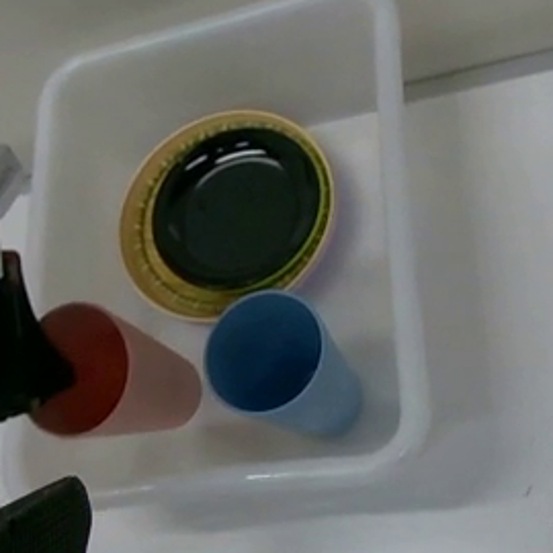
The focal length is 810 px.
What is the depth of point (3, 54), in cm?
67.1
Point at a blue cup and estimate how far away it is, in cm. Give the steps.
Position in the image: (277, 367)
Opposite edges: (211, 335), (359, 385)
Span in pixels = √((359 - 211)² + (385 - 335)²) = 156 px
Physical span ≈ 11.8 cm
Distance from the camera = focal length · physical span / span in pixels = 810 · 11.8 / 156 = 61.3 cm
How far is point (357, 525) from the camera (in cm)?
61.4
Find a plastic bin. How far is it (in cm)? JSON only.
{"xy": [314, 56], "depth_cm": 65.7}
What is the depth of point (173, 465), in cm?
67.4
